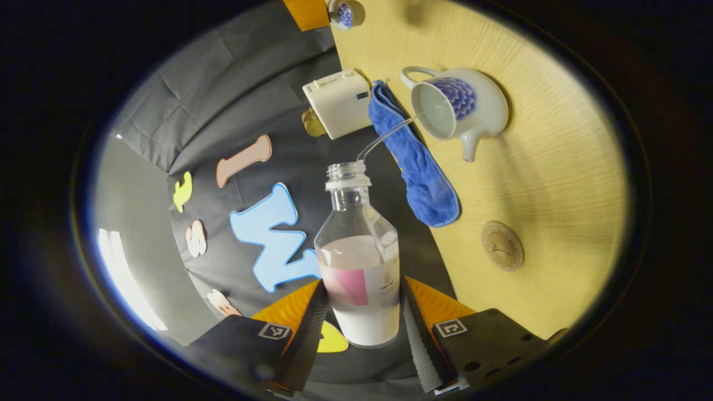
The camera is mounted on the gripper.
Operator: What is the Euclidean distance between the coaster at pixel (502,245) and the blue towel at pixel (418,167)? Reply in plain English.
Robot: About 281 mm.
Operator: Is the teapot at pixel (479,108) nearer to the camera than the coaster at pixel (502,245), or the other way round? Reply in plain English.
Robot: I'd say the teapot.
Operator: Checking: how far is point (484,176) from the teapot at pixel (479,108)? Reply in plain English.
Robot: About 151 mm.
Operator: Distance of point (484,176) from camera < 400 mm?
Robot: Yes.
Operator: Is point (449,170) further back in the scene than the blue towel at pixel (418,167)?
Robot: No.
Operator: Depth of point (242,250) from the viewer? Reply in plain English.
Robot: Close to 615 mm.
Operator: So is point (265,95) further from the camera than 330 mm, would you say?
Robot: Yes.
